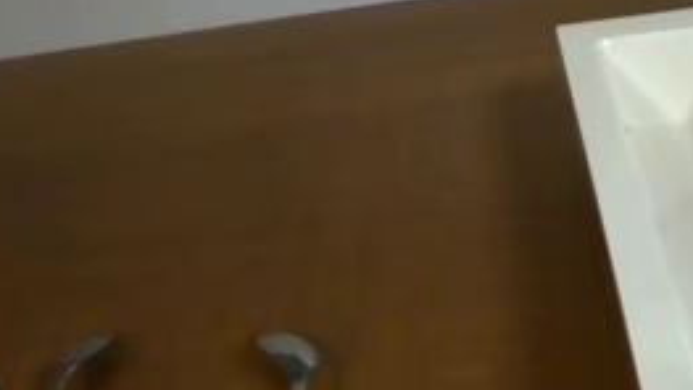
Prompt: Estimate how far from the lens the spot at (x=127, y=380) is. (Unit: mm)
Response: about 356mm

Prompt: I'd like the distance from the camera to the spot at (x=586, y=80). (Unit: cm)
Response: about 37.4cm

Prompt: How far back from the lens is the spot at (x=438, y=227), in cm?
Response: about 38.8cm

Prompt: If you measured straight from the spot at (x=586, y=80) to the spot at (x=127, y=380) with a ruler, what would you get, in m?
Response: about 0.230m

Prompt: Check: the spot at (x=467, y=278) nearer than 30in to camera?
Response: yes

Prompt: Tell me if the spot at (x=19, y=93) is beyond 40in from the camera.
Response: no

